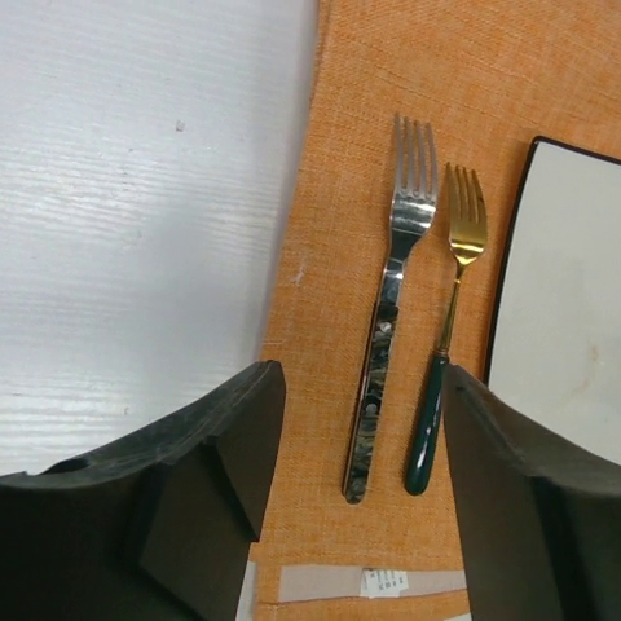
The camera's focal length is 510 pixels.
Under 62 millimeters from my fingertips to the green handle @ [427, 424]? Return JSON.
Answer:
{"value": false}
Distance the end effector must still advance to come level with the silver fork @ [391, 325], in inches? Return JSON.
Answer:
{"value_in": 3.3}
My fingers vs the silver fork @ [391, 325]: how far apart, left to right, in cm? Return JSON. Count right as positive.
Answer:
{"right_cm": 1.1}
